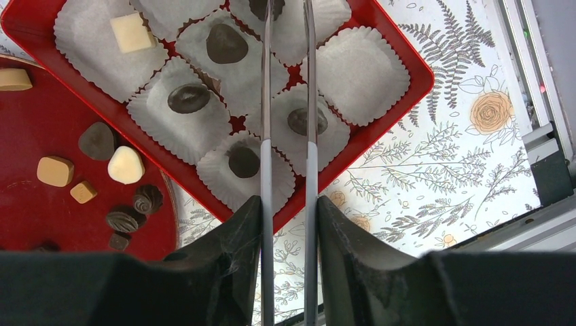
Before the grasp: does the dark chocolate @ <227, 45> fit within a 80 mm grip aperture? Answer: Yes.
